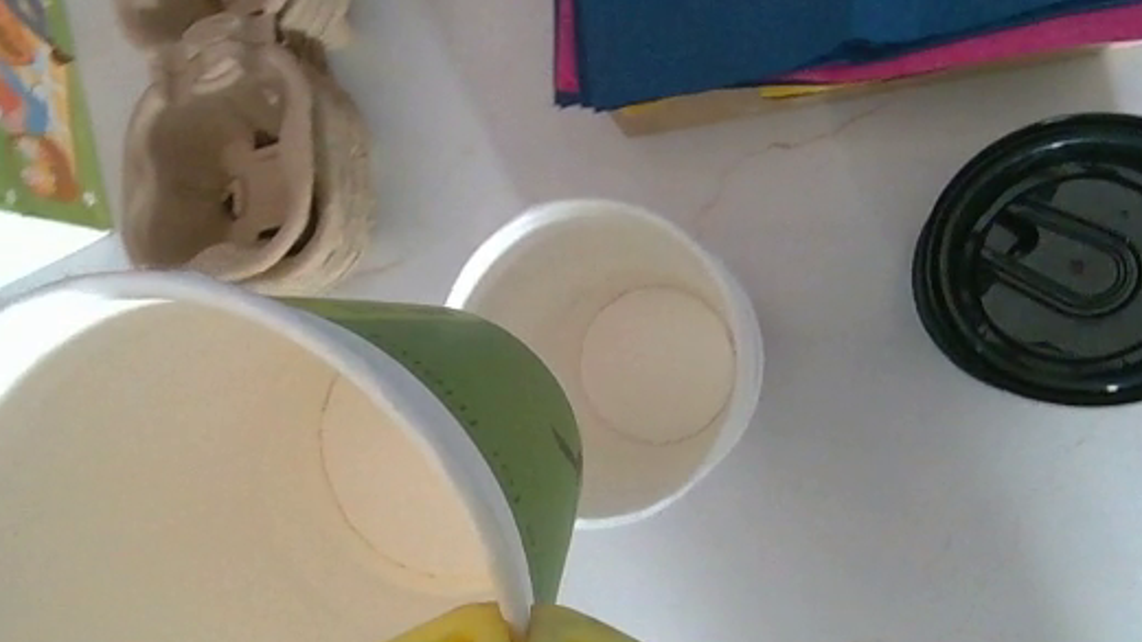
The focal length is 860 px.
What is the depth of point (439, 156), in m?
0.426
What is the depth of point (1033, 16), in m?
0.276
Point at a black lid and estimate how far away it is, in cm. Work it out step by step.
Position in the image: (1061, 266)
Opposite edges: (1064, 117), (1064, 402)
Span in the image = 402 - 117 = 285 px
True span ~ 8.8 cm
Distance = focal length * true span / span in the image = 860 * 8.8 / 285 = 26.6 cm
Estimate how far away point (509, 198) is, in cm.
41.1
